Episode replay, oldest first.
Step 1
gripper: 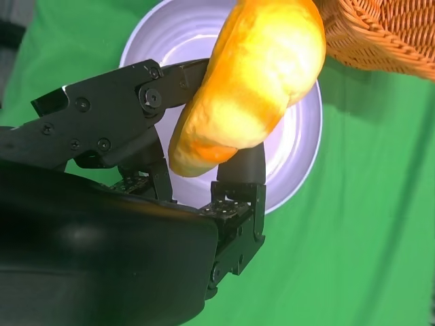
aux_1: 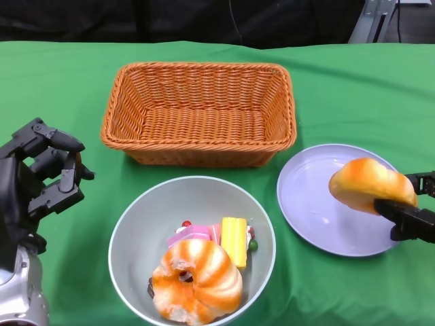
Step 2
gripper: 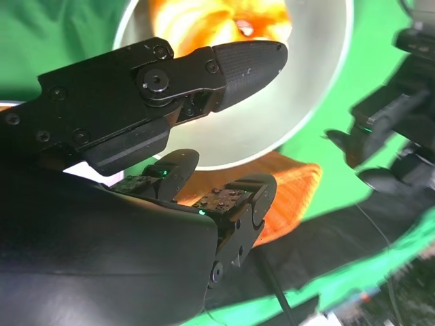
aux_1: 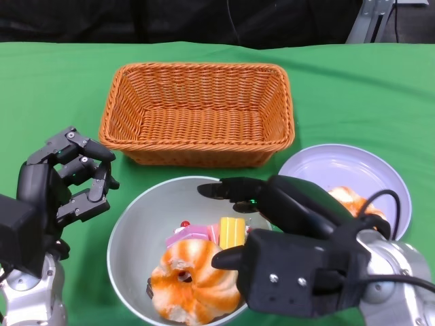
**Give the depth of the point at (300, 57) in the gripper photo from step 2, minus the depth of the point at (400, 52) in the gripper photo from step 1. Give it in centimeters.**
3.9 cm.

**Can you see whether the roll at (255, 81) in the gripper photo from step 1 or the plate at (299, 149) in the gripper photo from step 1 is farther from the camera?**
The plate.

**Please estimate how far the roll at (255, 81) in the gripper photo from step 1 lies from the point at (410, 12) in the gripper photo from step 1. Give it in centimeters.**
36.0 cm.

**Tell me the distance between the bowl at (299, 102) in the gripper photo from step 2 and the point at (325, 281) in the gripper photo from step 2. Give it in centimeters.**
87.1 cm.

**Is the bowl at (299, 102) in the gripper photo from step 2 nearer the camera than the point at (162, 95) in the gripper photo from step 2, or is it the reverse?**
The point at (162, 95) in the gripper photo from step 2.

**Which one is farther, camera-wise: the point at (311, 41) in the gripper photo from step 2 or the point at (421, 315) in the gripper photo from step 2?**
The point at (421, 315) in the gripper photo from step 2.

